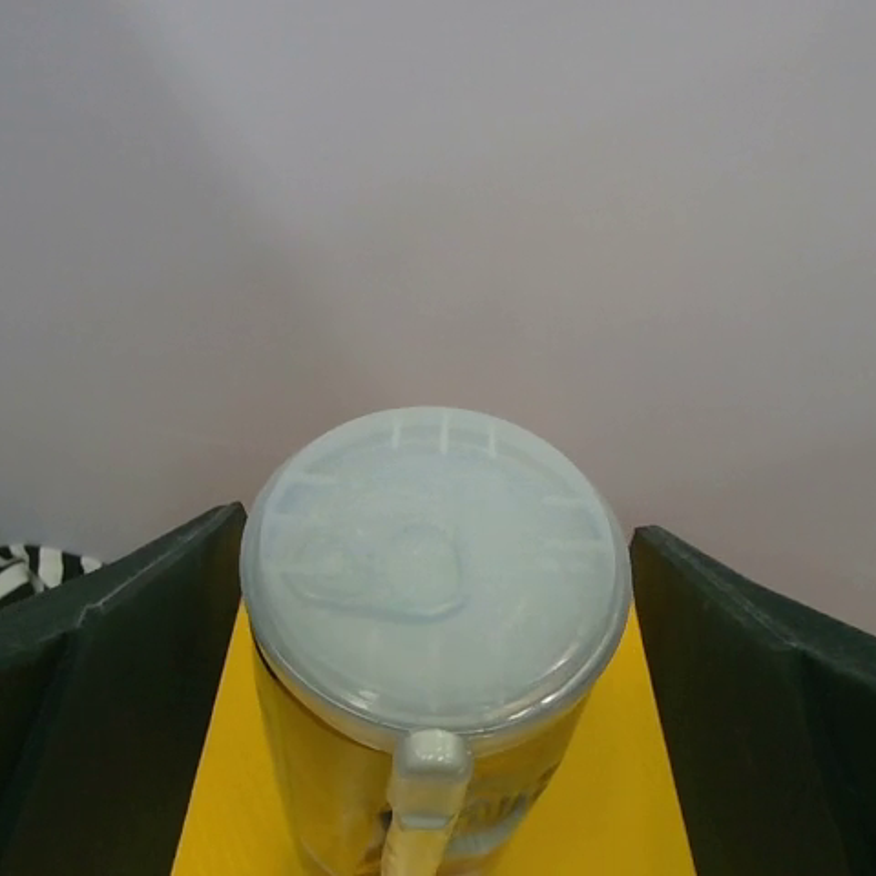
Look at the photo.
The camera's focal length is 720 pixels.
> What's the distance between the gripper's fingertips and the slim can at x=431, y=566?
Approx. 3.6 centimetres.
